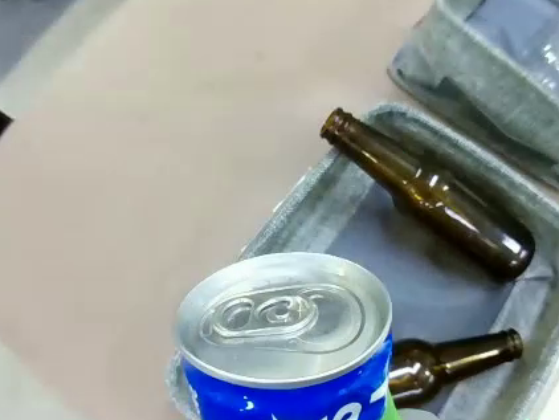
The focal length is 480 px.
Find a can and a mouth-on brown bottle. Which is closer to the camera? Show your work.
Can: pixel (285, 342), depth: about 10.7 cm
Mouth-on brown bottle: pixel (489, 233), depth: about 33.5 cm
Comparison: 10.7 < 33.5
Answer: can
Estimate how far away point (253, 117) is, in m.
0.44
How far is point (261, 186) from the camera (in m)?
0.42
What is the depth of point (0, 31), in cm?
150.2
